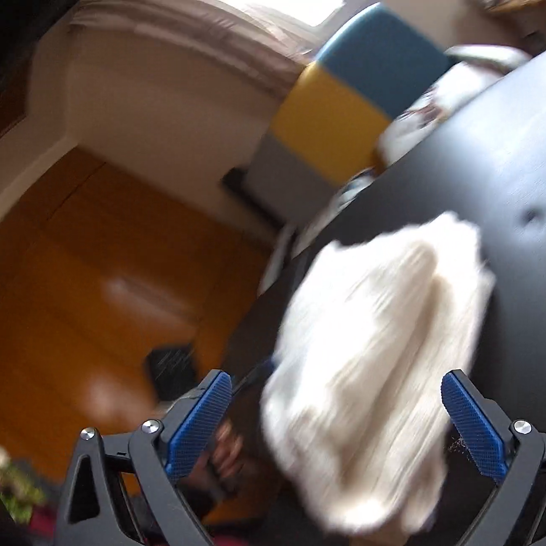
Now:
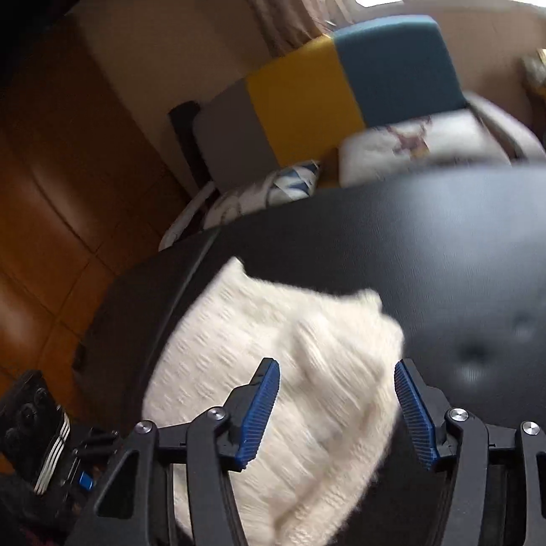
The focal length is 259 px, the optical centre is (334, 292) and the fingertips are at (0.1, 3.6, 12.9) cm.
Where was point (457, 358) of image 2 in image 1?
[521, 222]
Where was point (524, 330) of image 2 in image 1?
out of view
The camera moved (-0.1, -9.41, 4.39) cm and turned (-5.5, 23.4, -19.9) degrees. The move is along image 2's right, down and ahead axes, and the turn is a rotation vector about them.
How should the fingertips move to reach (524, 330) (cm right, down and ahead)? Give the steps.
In image 1: out of view, so can't triangulate
Depth by eye ≈ 18.2 cm
Right of the camera ≈ 16.9 cm
Down from the camera ≈ 3.3 cm
From the fingertips = (right, down, depth) − fingertips = (16.9, 3.3, 18.2) − (0.1, 3.6, 12.9) = (16.8, -0.3, 5.3) cm
Would the fingertips close on that exact spot? no
